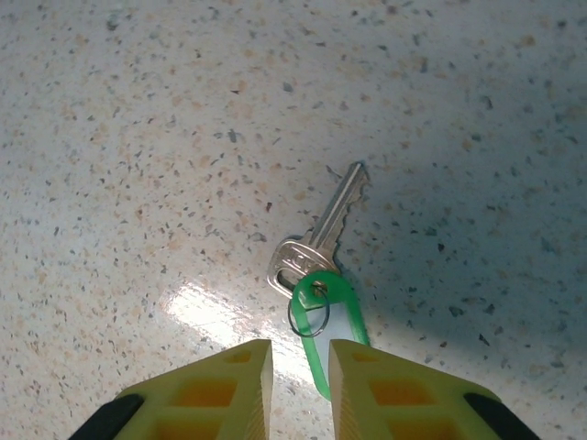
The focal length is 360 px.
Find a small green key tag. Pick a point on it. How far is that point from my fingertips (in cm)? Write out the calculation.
Where the fingertips would meet: at (300, 356), depth ~ 9.3 cm
Small green key tag: at (325, 309), depth ~ 12.6 cm
Ahead = object depth - fingertip depth = 12.6 - 9.3 = 3.3 cm
Right of the fingertips ~ 0.9 cm
Down from the fingertips ~ -0.5 cm
Total distance = sqrt(ahead**2 + right**2 + down**2) = sqrt(3.3**2 + 0.9**2 + (-0.5)**2) = 3.5 cm
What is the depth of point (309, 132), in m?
0.124
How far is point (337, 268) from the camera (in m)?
0.124
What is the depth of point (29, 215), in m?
0.166
